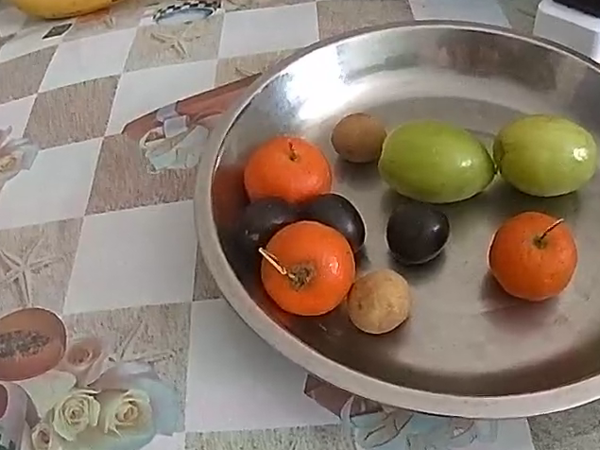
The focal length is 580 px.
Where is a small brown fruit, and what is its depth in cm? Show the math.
Pixel: (382, 297)
Endpoints: (378, 269), (378, 334)
Size in pixels = 334 - 269 = 65 px
True size ~ 2.5 cm
Depth = focal length * true size / size in pixels = 580 * 2.5 / 65 = 22.3 cm
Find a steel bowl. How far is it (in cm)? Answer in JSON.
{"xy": [476, 353], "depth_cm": 23.0}
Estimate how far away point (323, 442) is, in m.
0.215
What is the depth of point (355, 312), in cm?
22.6
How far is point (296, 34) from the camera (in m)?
0.352
